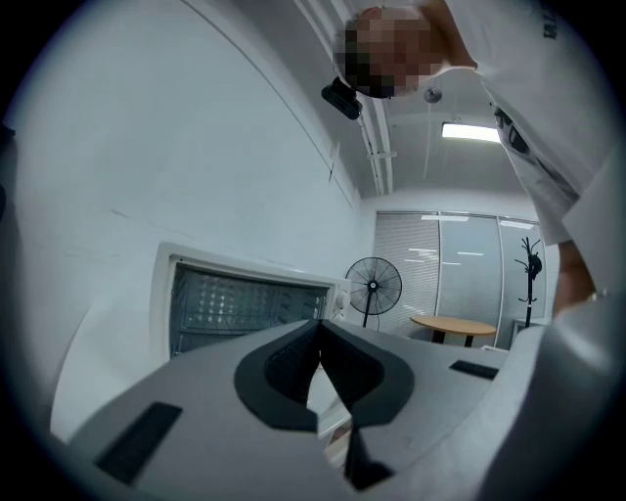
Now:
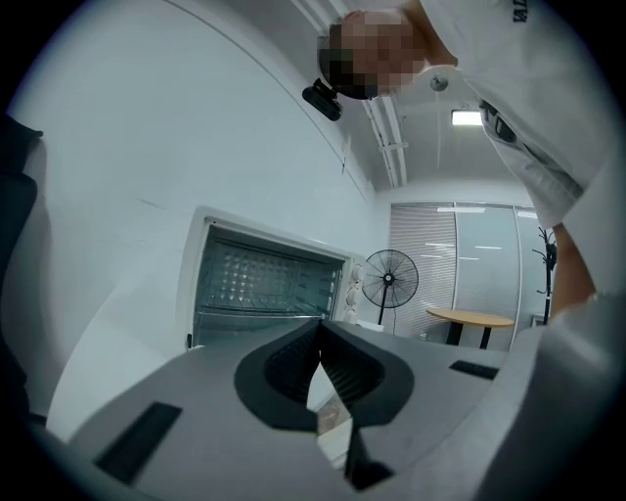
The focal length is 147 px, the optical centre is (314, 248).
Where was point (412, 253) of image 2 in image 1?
[396, 259]
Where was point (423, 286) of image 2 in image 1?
[406, 293]
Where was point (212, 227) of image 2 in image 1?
[179, 264]
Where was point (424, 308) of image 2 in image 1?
[407, 316]
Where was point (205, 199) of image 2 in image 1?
[182, 209]
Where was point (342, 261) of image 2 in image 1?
[327, 288]
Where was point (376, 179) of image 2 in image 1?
[362, 186]
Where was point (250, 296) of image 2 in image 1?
[230, 318]
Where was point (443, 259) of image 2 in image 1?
[426, 265]
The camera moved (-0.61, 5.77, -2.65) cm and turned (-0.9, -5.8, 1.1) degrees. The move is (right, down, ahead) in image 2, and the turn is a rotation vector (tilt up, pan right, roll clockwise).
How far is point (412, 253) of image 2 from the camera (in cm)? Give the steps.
Same point in image 1: (396, 259)
Lens distortion: too large to triangulate
Depth ~ 200.8 cm
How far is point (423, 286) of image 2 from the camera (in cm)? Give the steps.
Same point in image 1: (406, 293)
Lens distortion: too large to triangulate
Depth ~ 181.8 cm
